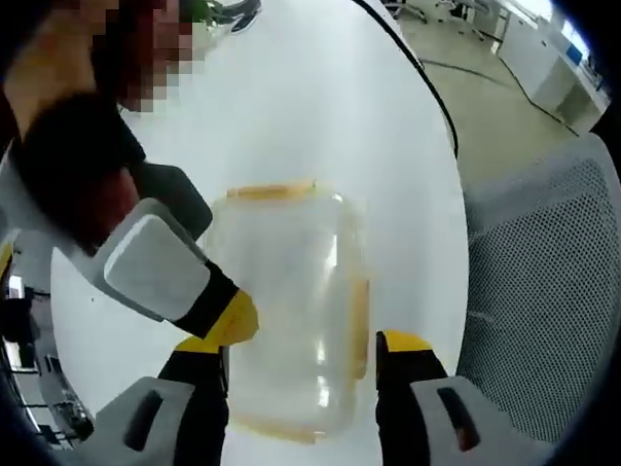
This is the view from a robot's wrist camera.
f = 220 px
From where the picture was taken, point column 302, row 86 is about 251mm away.
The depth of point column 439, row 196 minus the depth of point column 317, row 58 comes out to -78mm.
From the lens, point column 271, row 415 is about 172mm away.
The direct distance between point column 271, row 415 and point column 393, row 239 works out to 224mm.
